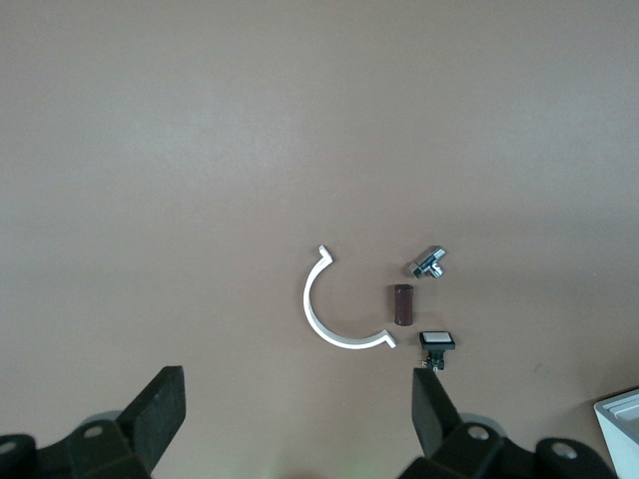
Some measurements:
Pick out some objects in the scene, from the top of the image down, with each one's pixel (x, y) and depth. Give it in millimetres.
- dark brown cylinder: [403, 293], 601 mm
- white curved plastic part: [383, 336], 619 mm

